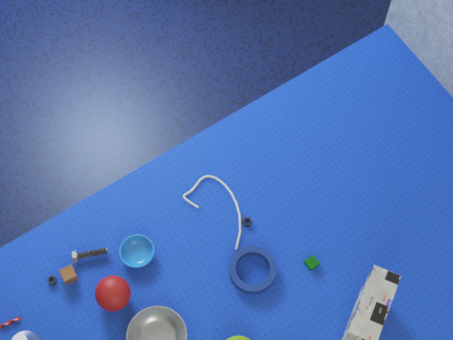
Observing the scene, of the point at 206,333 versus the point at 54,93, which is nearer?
the point at 206,333

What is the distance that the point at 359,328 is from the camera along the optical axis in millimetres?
1545

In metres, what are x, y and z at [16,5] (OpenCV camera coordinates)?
(-0.752, -0.590, 2.849)

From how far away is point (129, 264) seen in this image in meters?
1.776

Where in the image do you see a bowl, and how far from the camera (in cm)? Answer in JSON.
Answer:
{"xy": [136, 251], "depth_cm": 180.5}

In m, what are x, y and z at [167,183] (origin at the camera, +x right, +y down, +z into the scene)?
(-0.140, 0.031, 1.879)

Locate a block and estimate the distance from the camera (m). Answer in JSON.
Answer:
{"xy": [311, 263], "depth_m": 1.781}

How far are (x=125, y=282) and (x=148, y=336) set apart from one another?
125 mm

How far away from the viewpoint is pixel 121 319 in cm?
174.5

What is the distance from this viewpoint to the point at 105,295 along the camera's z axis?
1696mm

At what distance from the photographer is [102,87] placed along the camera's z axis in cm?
270.7

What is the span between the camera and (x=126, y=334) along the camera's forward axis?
1.698 meters

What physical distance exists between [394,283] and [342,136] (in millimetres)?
466

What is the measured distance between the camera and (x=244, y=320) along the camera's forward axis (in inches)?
68.59

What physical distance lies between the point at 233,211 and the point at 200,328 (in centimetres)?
28.3

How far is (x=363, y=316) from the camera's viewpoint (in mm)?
1555

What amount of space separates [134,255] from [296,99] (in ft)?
1.827

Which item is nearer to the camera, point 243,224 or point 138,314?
point 138,314
